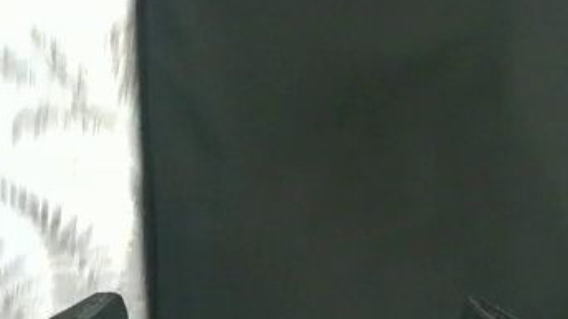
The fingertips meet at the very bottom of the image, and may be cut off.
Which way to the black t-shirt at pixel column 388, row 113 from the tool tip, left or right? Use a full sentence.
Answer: In this image, the black t-shirt at pixel column 388, row 113 sits on the gripper's right.
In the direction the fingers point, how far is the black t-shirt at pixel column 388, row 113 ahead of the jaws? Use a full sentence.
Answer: The approach depth from the fingertips to the black t-shirt at pixel column 388, row 113 is about 12.1 cm.
